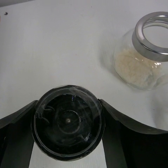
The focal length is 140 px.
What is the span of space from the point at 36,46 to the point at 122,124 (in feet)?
0.897

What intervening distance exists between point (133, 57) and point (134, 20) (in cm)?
16.4

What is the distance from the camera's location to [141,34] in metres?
0.182

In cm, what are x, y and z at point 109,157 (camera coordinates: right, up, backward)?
(1.9, -5.5, -10.4)

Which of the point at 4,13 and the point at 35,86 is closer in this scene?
the point at 35,86

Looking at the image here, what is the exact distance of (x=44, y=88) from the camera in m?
0.261

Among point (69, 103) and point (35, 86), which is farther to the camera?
point (35, 86)

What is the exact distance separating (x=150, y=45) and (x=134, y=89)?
101 mm

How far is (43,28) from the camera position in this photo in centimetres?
31.9

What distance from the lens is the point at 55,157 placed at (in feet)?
0.336

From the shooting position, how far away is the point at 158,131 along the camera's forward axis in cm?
6.4

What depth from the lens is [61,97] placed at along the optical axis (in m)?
0.115

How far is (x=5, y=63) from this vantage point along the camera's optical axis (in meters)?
0.287

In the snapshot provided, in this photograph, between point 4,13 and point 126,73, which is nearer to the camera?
point 126,73

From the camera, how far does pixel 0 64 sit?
0.286 metres

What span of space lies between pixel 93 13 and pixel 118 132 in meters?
0.317

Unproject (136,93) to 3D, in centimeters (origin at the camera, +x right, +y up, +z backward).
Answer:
(9.2, -1.7, -25.2)
